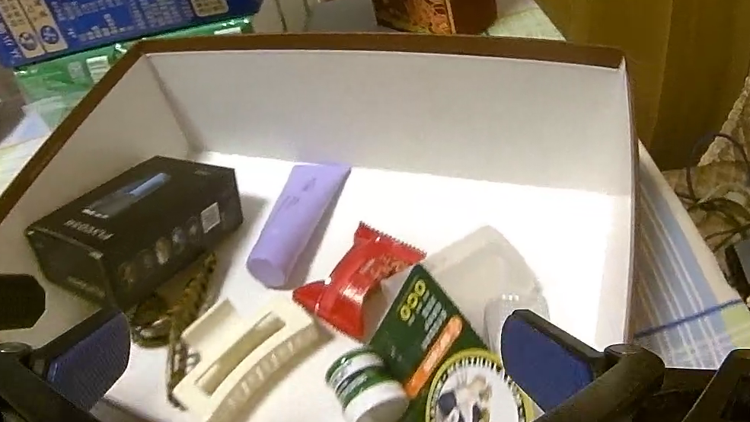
Q1. Do you have the black carton in sight? (yes/no)
A1. yes

Q2. Point to the purple tube.
A2. column 298, row 222

Q3. is there a green packet here
(yes/no)
A3. yes

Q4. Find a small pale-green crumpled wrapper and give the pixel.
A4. I don't see the small pale-green crumpled wrapper anywhere in the frame.

Q5. At which pixel can you see a red candy wrapper, and how far away, in inches?
A5. column 362, row 274, 12.7 in

